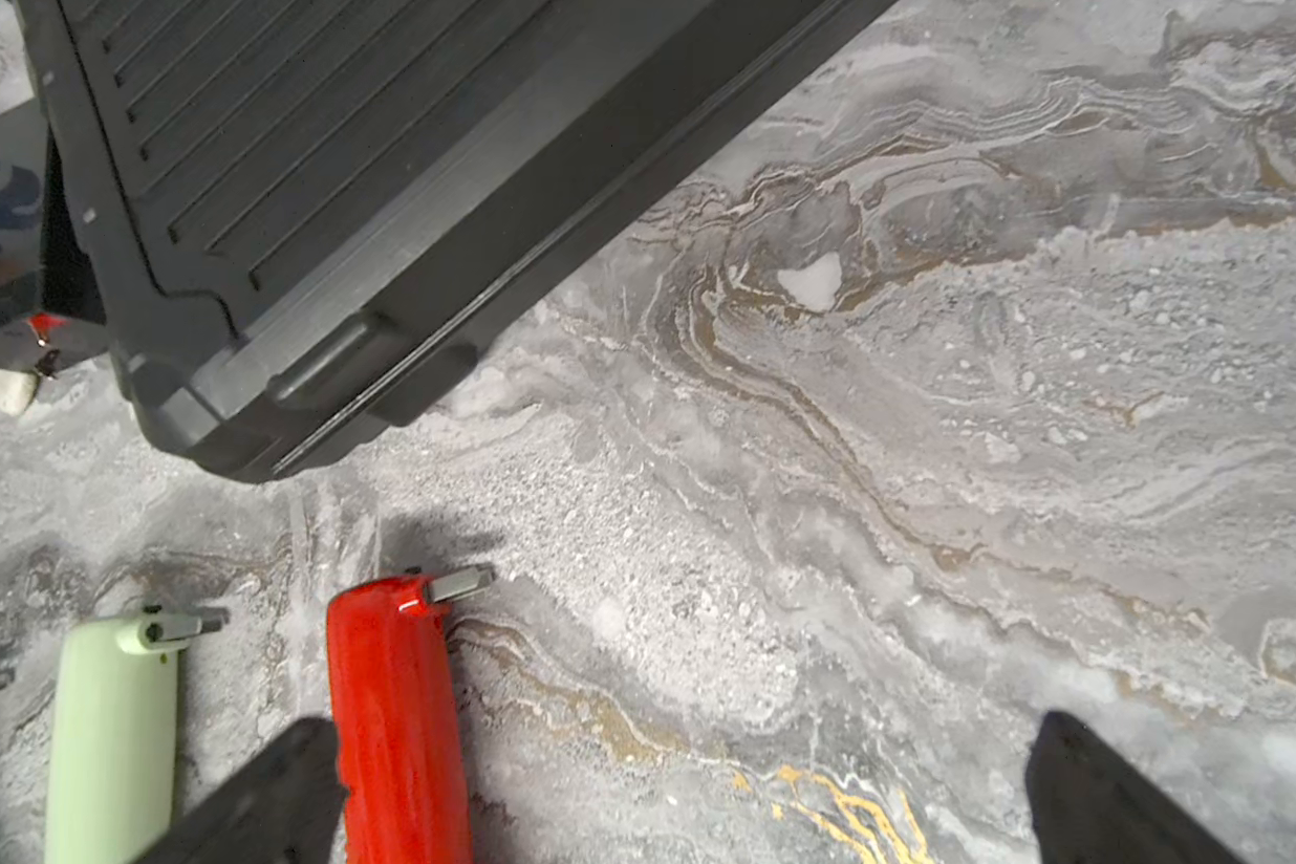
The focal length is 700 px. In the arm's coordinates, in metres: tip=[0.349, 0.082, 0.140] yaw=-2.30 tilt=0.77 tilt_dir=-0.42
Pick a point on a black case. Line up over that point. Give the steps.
Black case: at (420, 12)
Spot straight below the gripper: (813, 645)
Gap right in the image ≈ -0.100 m
Gap up in the image ≈ 0.171 m
Image right, in the arm's axes = (cos(yaw), sin(yaw)) = (cos(-2.30), sin(-2.30)) = (-0.666, -0.746)
Image up, in the arm's axes = (-sin(yaw), cos(yaw)) = (0.746, -0.666)
Move = gap right × image right + gap up × image up = -0.100 × (-0.666, -0.746) + 0.171 × (0.746, -0.666) = (0.194, -0.039) m
New position = tip + move = (0.349, 0.082) + (0.194, -0.039) = (0.543, 0.043) m
Distance to move = √(0.194² + (-0.039)²) = 0.198 m
Already lined up (within 0.02 m)? 0.198 ≥ 0.02, so no
